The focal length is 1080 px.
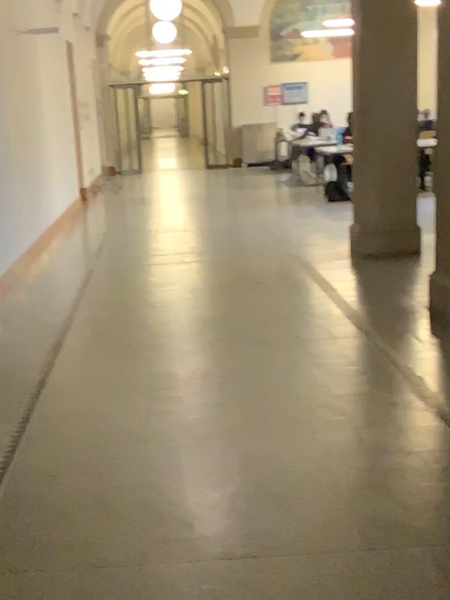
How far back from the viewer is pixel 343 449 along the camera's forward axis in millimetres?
4739

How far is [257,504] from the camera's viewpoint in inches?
163

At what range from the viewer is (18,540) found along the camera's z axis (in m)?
3.89

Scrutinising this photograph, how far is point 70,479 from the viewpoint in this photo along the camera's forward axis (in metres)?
4.52

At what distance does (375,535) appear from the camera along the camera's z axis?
12.5 feet
